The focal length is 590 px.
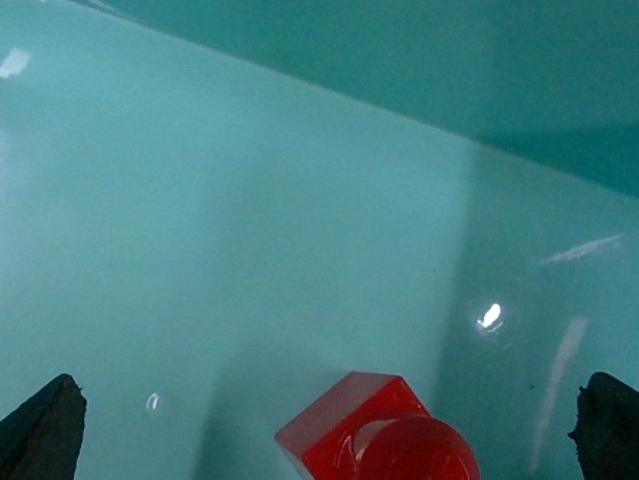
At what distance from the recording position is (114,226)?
0.17 meters

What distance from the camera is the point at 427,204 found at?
7.63 inches

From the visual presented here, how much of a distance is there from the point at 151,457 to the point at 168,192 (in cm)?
7.6

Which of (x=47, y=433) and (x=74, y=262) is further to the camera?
(x=74, y=262)

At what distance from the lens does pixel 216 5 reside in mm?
167

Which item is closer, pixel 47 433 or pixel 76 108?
pixel 47 433

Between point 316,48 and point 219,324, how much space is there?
86 mm

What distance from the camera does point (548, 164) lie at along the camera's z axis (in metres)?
0.20

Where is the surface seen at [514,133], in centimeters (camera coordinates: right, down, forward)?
(6.1, -3.3, 19.3)

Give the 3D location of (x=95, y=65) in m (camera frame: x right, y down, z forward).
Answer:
(-0.069, -0.054, 0.178)

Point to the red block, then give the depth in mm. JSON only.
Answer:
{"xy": [380, 461], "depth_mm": 119}

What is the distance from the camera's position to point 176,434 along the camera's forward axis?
0.16m

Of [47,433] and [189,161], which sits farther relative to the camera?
[189,161]

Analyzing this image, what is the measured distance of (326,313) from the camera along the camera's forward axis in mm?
180

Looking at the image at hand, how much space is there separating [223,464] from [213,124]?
10.1 centimetres

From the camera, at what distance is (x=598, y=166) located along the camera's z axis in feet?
0.66

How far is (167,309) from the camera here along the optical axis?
0.555ft

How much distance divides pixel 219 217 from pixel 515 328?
0.10m
